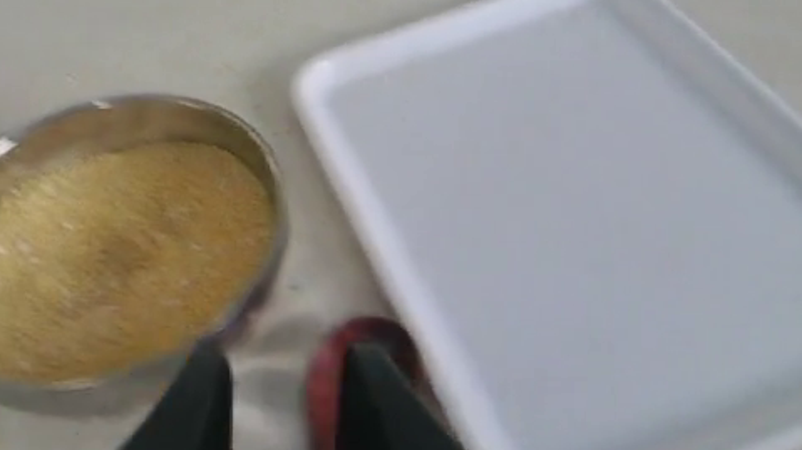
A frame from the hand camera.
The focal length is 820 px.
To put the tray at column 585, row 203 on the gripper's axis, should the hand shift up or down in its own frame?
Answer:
down
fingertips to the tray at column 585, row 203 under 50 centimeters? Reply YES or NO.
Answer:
YES
